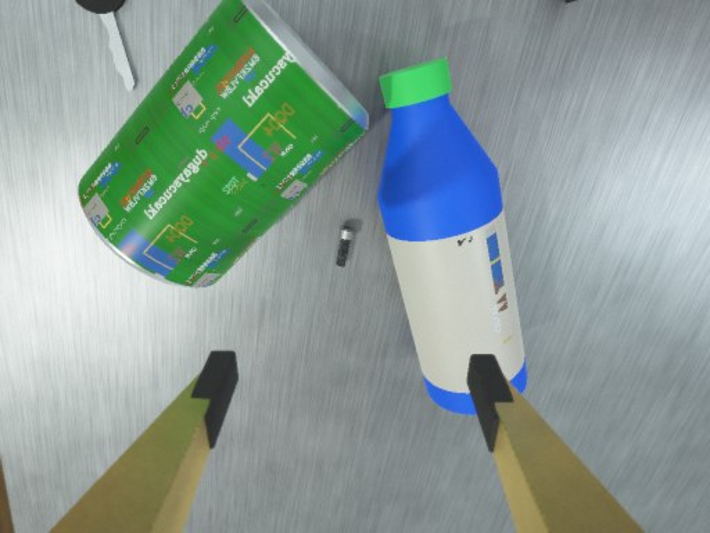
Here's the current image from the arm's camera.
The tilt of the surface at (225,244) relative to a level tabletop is 44 deg.
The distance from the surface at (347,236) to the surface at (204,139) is 10.3 cm.
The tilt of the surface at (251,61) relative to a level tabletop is 19 deg.
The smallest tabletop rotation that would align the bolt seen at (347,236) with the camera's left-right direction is 78 deg.
